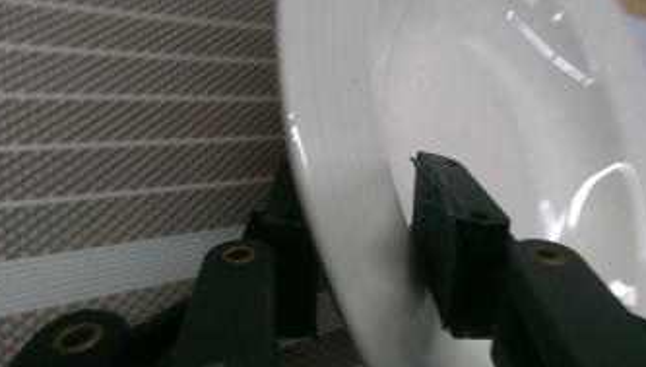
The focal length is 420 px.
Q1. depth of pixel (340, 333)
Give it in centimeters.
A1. It's roughly 12.5 cm from the lens.

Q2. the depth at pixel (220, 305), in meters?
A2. About 0.060 m from the camera.

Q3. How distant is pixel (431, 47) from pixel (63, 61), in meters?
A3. Approximately 0.124 m.

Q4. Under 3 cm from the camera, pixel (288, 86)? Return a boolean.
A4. false

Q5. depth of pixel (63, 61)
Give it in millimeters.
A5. About 108 mm from the camera.

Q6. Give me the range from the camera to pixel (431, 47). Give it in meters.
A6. Pixel (431, 47) sits about 0.162 m away.

